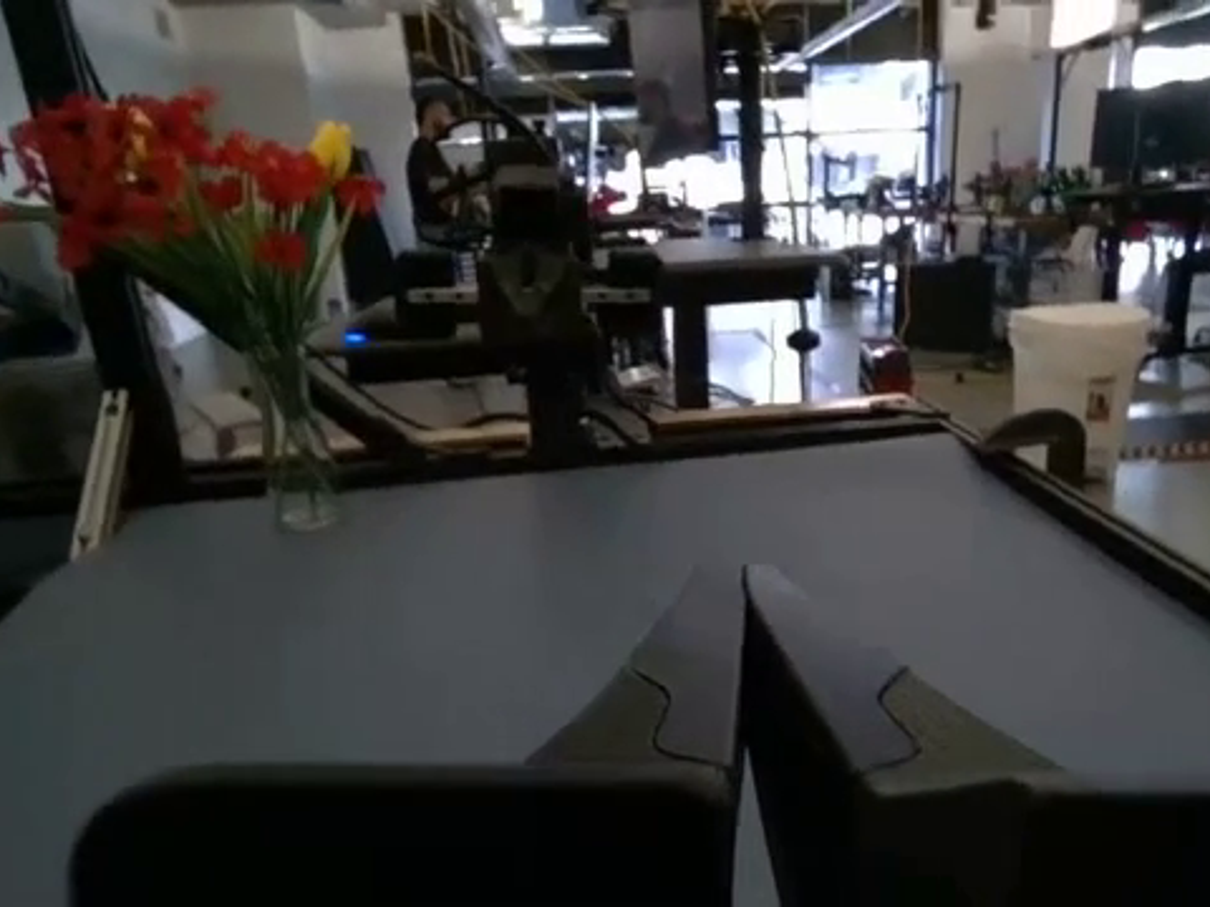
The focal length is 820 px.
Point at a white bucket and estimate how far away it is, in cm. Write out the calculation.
Pixel: (1075, 341)
Opposite edges: (1014, 368), (1131, 397)
Span in pixels = √((1131 - 1014)² + (397 - 368)²) = 121 px
True span ≈ 40.9 cm
Depth = focal length × true span / span in pixels = 820 × 40.9 / 121 = 277.2 cm
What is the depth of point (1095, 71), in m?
4.70
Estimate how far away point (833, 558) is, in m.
0.55
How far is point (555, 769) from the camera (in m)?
0.04
